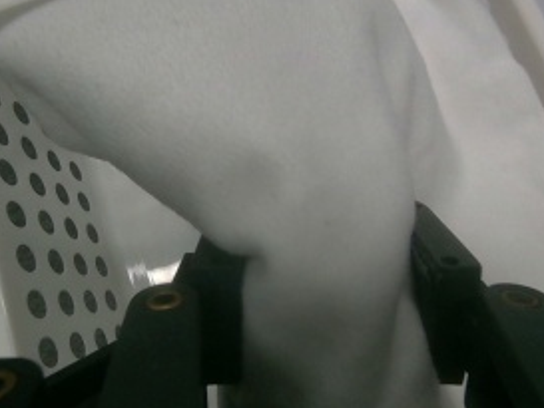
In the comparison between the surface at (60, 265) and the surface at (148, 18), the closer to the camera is the surface at (148, 18).
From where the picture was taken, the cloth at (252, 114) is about 0.076 m away.
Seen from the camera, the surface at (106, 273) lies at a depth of 0.173 m.
